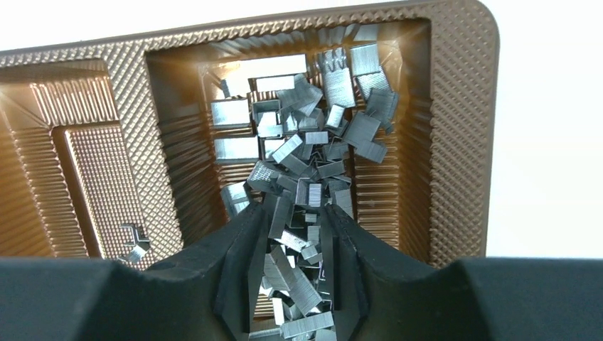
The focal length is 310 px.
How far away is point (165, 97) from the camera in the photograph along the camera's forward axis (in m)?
0.118

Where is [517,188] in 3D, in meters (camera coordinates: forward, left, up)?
(0.152, -0.109, -0.009)

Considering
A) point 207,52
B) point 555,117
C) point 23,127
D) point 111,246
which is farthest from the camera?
point 111,246

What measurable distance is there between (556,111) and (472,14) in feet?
0.272

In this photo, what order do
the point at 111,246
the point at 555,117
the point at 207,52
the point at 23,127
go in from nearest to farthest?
the point at 207,52 < the point at 555,117 < the point at 23,127 < the point at 111,246

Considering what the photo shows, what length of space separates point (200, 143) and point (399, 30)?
0.319 ft

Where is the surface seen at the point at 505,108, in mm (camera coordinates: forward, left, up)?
(143, -97, 29)

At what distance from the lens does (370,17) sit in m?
0.099

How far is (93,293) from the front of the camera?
0.101 feet

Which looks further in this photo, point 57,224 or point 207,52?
point 57,224

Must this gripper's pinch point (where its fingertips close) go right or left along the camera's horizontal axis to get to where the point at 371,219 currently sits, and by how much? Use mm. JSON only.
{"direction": "right", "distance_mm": 41}

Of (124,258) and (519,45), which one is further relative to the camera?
(124,258)

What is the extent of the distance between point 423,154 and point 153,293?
0.337 feet

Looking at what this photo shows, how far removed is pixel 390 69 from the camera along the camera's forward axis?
13.8cm

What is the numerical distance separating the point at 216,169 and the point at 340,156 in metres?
0.063

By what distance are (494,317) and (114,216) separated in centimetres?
19.5

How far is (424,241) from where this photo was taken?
122 millimetres

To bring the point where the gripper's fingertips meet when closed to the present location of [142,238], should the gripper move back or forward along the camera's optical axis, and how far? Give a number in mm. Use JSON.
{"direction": "forward", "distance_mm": 32}

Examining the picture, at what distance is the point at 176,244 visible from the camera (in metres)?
0.126

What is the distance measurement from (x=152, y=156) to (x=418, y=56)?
10.5 centimetres

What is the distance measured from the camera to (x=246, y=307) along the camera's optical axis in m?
0.093

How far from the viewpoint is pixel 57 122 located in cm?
16.1

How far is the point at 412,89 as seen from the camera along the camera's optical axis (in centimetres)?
12.4

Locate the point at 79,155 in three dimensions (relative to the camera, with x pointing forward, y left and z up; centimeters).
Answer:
(16.8, 12.1, 0.8)

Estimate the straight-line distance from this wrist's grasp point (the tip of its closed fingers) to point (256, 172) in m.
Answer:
0.026

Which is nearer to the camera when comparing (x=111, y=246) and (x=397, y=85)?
(x=397, y=85)

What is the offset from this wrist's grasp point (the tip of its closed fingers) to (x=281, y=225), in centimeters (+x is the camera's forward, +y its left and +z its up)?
(0.4, 0.6, -0.9)
